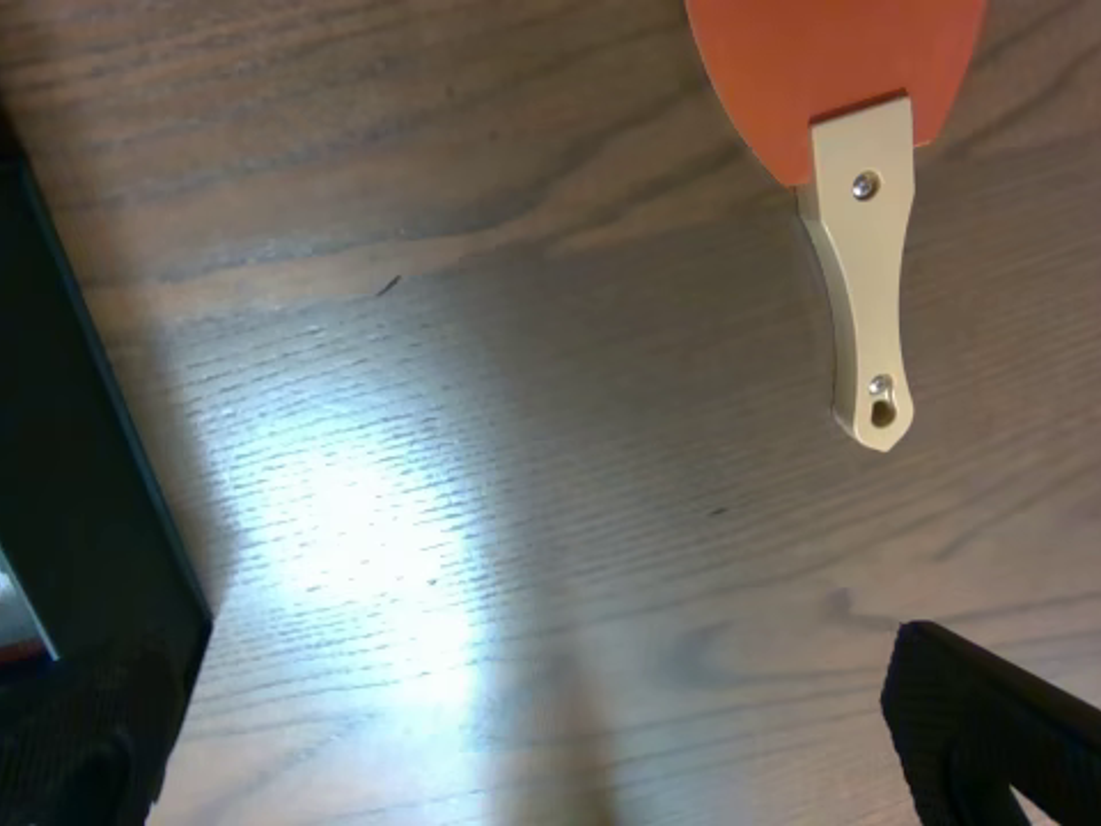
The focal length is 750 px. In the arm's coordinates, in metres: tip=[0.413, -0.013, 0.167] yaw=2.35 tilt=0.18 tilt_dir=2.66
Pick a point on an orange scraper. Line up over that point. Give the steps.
Orange scraper: pixel (836, 72)
Going straight down, the gripper lands at: (442, 323)
Error right in the image ≈ 0.123 m
Error up in the image ≈ 0.081 m
Image right, in the arm's axes = (cos(yaw), sin(yaw)) = (cos(2.35), sin(2.35)) = (-0.703, 0.711)
Image up, in the arm's axes = (-sin(yaw), cos(yaw)) = (-0.711, -0.703)
Move = error right × image right + error up × image up = 0.123 × (-0.703, 0.711) + 0.081 × (-0.711, -0.703) = (-0.144, 0.031) m
Goal = tip + move = (0.413, -0.013) + (-0.144, 0.031) = (0.269, 0.018) m
Distance to move = √((-0.144)² + 0.031²) = 0.147 m
Lined up before moving (within 0.02 m)? 0.147 ≥ 0.02, so no
